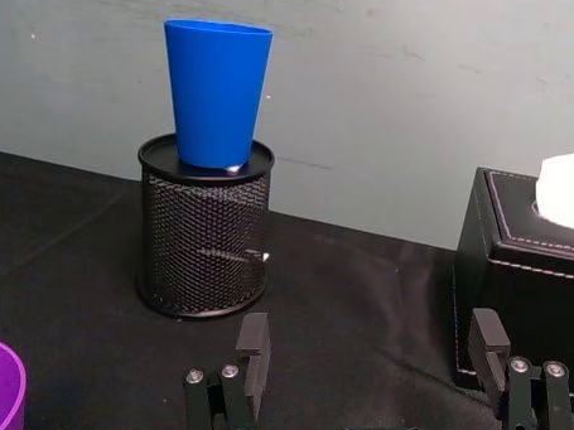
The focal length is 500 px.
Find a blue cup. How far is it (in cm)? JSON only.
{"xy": [217, 59], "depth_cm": 26.9}
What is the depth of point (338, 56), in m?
0.671
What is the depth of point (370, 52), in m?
0.660
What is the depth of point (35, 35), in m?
0.783
